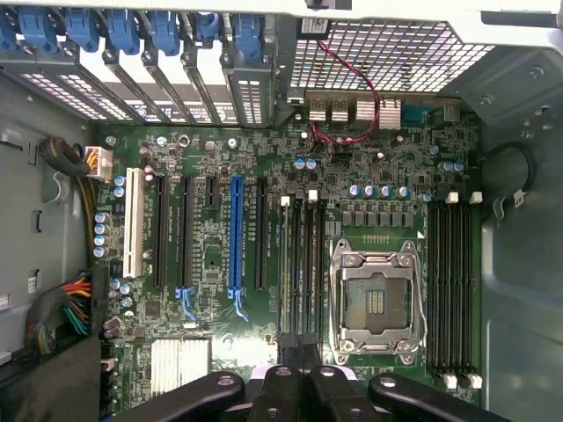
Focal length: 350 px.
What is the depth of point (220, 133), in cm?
29.2
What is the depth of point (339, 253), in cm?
29.0
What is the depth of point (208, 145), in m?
0.289
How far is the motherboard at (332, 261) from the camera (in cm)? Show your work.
Physical size: about 30.9 cm
Edge pixels: (108, 268), (478, 258)
Size in the image = sqrt((478 - 108)^2 + (268 - 258)^2) = 370 px
Distance = focal length * physical size / size in the image = 350 * 30.9 / 370 = 29.2 cm
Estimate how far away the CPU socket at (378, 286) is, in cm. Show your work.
Physical size: about 8.3 cm
Edge pixels: (378, 251), (378, 352)
Size in the image = 352 - 251 = 101 px
Distance = focal length * physical size / size in the image = 350 * 8.3 / 101 = 28.8 cm
